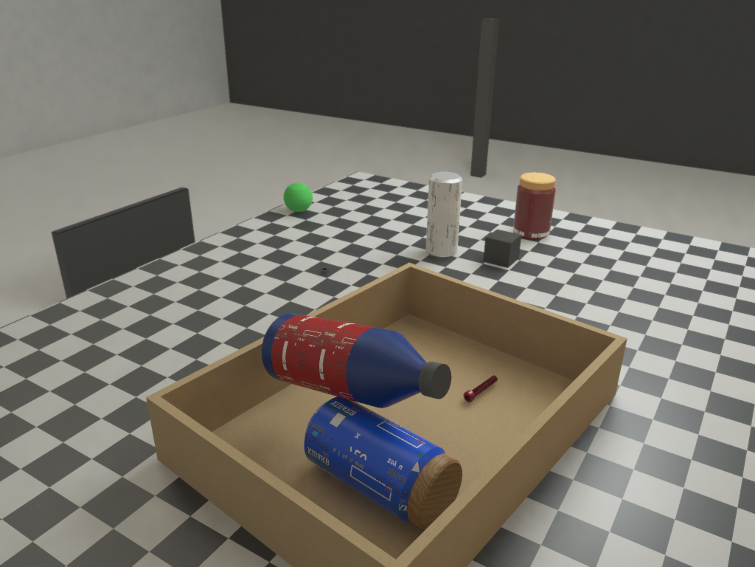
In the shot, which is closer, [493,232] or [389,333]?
[389,333]

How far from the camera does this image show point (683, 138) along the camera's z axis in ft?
12.269

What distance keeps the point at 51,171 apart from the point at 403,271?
11.010ft

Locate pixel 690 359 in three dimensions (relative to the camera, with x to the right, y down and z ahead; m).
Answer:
(0.390, 0.094, 0.805)

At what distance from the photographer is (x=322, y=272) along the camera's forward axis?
1010 millimetres

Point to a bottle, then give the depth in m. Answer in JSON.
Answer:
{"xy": [350, 361], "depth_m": 0.565}

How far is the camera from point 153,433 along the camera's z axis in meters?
0.619

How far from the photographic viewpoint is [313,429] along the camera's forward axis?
1.931 ft

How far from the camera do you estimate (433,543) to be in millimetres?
458

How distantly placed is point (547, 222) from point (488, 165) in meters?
2.737

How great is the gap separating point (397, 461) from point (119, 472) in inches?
10.93

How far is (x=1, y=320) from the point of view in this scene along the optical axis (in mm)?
2114

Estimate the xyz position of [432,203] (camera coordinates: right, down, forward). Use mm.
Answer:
(88, -128, 1037)

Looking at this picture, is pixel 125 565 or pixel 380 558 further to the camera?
pixel 125 565

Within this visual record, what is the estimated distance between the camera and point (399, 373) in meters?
0.549

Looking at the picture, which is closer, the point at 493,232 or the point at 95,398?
the point at 95,398

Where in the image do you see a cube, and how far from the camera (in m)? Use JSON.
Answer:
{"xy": [502, 248], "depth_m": 1.031}

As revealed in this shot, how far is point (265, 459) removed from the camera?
0.632 m

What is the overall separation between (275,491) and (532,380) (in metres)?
0.368
